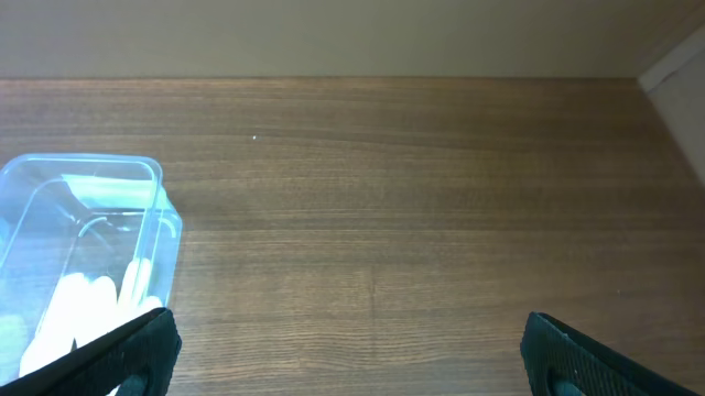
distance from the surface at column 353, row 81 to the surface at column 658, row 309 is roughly 47 cm
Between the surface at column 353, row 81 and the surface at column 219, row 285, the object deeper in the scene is the surface at column 353, row 81.
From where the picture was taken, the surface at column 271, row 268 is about 39 cm away.
